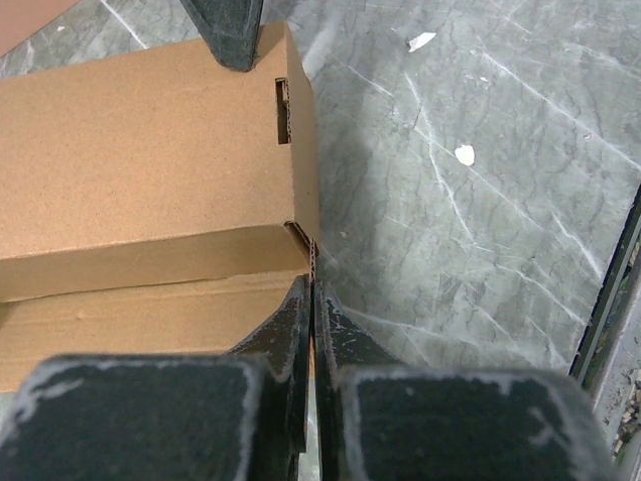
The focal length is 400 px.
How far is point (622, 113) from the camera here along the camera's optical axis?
180mm

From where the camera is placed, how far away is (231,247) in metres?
0.15

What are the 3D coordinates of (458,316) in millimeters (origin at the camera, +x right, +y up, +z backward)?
(58, -32, -167)

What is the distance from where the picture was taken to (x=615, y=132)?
17.8 centimetres

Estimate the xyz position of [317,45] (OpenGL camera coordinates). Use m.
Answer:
(-0.001, 0.109, -0.220)

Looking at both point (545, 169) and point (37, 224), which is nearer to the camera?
point (37, 224)

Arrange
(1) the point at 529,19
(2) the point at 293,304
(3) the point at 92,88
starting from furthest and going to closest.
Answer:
(1) the point at 529,19 > (3) the point at 92,88 > (2) the point at 293,304

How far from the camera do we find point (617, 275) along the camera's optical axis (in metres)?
0.16

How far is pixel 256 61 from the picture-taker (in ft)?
0.52

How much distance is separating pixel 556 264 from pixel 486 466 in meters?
0.16

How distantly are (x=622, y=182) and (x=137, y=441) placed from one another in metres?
0.21

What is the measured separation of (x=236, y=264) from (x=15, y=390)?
12.7 cm

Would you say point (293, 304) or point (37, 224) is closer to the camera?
point (293, 304)

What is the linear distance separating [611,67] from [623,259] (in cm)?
9.5

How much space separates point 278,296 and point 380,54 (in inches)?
5.49

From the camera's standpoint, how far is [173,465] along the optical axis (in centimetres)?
3.0

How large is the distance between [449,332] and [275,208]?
0.09 metres

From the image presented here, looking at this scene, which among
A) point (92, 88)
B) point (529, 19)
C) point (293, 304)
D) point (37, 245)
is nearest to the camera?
point (293, 304)

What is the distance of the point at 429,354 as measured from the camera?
164 mm

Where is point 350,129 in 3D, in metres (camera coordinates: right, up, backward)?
(0.015, 0.056, -0.201)

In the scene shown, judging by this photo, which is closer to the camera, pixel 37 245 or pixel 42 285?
pixel 37 245

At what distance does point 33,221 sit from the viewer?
153mm

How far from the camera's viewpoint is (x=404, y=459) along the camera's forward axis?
0.099 feet
